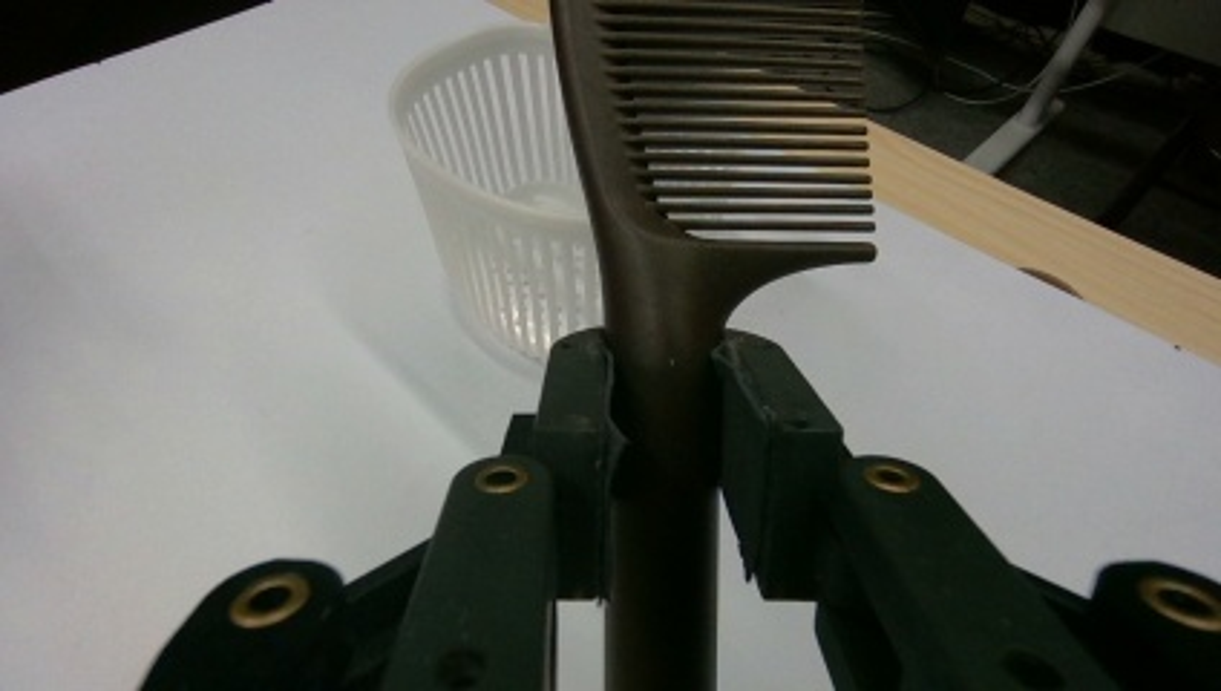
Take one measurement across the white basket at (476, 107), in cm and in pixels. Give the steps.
Real span ≈ 13.8 cm
Edges: (463, 41), (530, 356)
Apparent span = sqrt((530 - 463)^2 + (356 - 41)^2) = 322 px
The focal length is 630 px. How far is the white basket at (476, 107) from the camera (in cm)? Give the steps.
Depth = focal length * real span / apparent span = 630 * 13.8 / 322 = 27.0 cm
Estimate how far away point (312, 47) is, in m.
0.440
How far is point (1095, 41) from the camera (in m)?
1.390
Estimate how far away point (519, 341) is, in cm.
26.6
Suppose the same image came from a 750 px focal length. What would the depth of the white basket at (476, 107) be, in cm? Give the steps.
Depth = focal length * real span / apparent span = 750 * 13.8 / 322 = 32.1 cm
